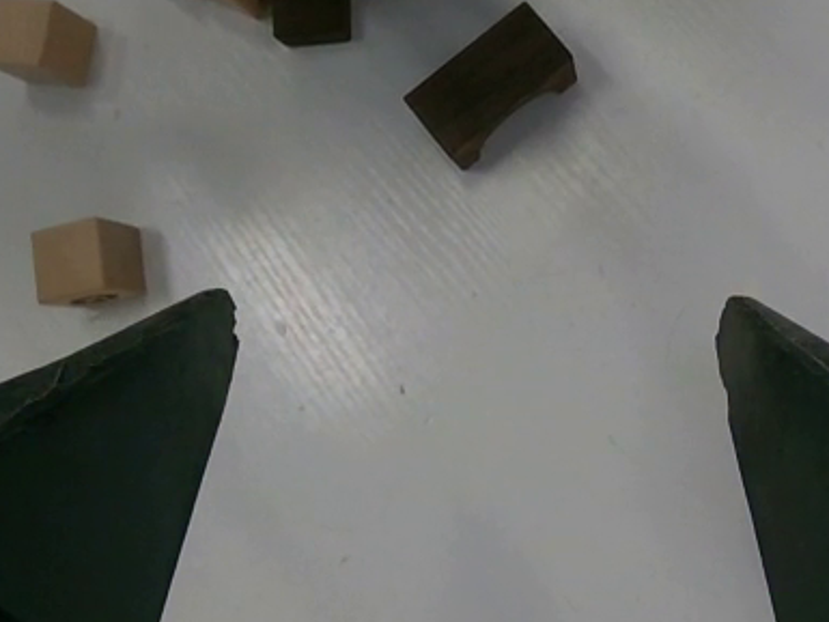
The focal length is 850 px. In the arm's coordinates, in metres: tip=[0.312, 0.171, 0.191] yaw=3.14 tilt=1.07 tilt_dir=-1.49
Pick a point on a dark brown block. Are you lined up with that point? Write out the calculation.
Dark brown block: pixel (517, 61)
Going straight down, the gripper lands at: (566, 345)
Offset right in the picture ≈ -0.014 m
Offset up in the picture ≈ 0.103 m
Picture right, in the arm's axes = (cos(yaw), sin(yaw)) = (cos(3.14), sin(3.14)) = (-1.000, 0.002)
Picture up, in the arm's axes = (-sin(yaw), cos(yaw)) = (-0.002, -1.000)
Move = offset right × picture right + offset up × picture up = -0.014 × (-1.000, 0.002) + 0.103 × (-0.002, -1.000) = (0.014, -0.103) m
Target = tip + move = (0.312, 0.171) + (0.014, -0.103) = (0.326, 0.068) m
Distance to move = √(0.014² + (-0.103)²) = 0.104 m
Lined up (within 0.02 m)? 0.104 ≥ 0.02, so no
